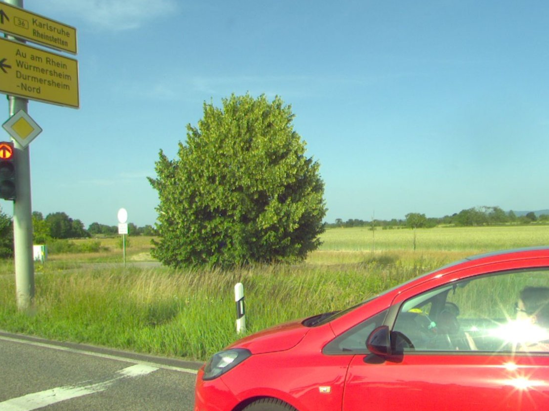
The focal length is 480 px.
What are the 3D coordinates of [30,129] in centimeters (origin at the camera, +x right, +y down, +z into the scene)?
(-522, -156, 1046)

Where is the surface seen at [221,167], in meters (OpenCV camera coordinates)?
(-1.97, -1.33, 17.91)

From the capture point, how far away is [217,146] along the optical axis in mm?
17700

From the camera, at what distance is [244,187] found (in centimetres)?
1723

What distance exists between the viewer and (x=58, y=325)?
819 centimetres

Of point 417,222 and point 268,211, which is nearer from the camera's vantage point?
point 268,211

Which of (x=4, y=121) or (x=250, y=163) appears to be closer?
(x=4, y=121)

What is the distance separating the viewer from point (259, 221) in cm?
1708

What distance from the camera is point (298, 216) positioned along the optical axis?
1759cm

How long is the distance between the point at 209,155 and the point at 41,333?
34.5 feet

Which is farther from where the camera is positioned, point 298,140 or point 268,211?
point 298,140

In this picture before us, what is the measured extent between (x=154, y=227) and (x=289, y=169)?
5.56m

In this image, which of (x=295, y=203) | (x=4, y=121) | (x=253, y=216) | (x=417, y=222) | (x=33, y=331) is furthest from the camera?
(x=417, y=222)

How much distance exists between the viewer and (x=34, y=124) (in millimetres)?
10526

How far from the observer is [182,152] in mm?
18267

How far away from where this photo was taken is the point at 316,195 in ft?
59.9

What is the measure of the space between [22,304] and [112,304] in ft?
7.56

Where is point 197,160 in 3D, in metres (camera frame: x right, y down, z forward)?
(-2.78, -1.53, 17.43)

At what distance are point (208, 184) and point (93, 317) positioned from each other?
9460 millimetres

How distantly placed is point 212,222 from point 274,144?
11.9 ft

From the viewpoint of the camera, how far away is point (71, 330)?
7888mm

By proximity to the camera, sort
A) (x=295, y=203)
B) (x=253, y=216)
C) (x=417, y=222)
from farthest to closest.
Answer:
(x=417, y=222), (x=295, y=203), (x=253, y=216)

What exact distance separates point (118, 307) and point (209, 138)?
1068 cm
